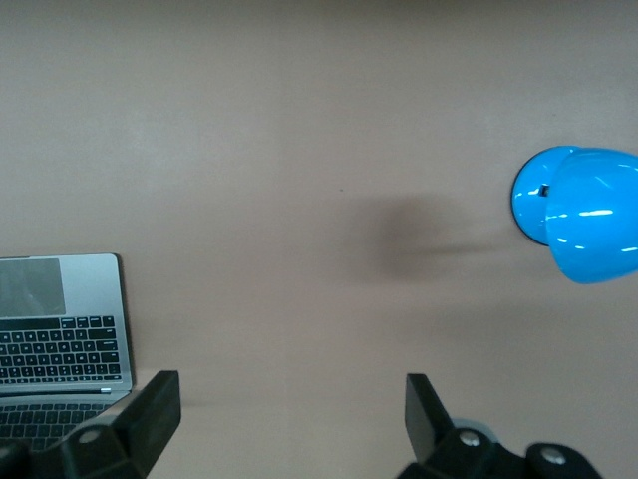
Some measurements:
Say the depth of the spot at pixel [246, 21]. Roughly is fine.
Approximately 52 cm.
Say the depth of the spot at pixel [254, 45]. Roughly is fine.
Approximately 52 cm.
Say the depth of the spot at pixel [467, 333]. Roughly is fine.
Approximately 57 cm.
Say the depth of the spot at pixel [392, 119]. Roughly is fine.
Approximately 53 cm.
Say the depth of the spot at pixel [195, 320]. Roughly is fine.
Approximately 57 cm.
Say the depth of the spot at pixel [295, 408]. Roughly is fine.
Approximately 59 cm.
